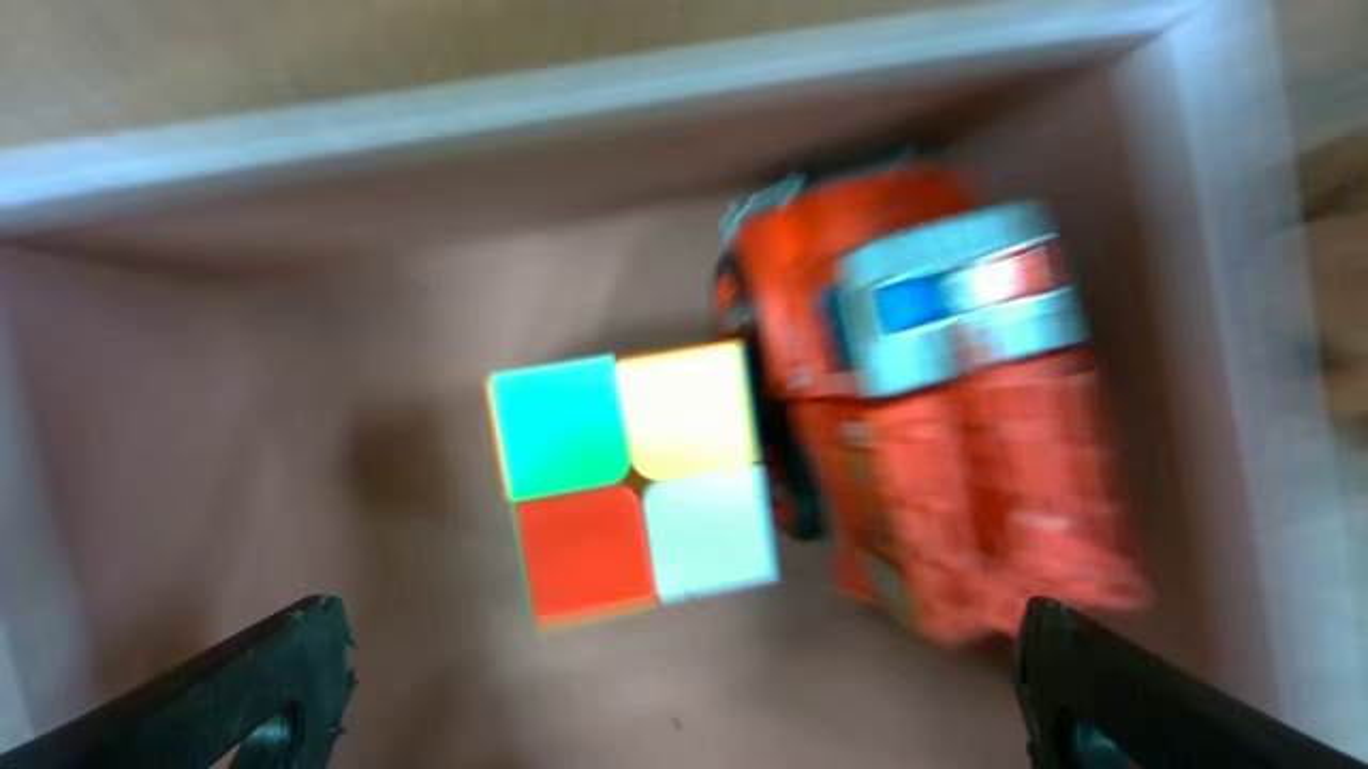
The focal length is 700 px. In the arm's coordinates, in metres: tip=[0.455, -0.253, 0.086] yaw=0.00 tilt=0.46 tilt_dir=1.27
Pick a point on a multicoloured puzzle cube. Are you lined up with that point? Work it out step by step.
Multicoloured puzzle cube: at (625, 434)
Going straight down, the gripper lands at: (656, 574)
Gap right in the picture ≈ -0.006 m
Gap up in the picture ≈ 0.024 m
Picture right, in the arm's axes = (cos(yaw), sin(yaw)) = (cos(0.00), sin(0.00)) = (1.000, 0.000)
Picture up, in the arm's axes = (-sin(yaw), cos(yaw)) = (0.000, 1.000)
Move = gap right × picture right + gap up × picture up = -0.006 × (1.000, 0.000) + 0.024 × (0.000, 1.000) = (-0.006, 0.024) m
Goal = tip + move = (0.455, -0.253) + (-0.006, 0.024) = (0.449, -0.229) m
Distance to move = √((-0.006)² + 0.024²) = 0.025 m
Lined up (within 0.02 m)? 0.025 ≥ 0.02, so no
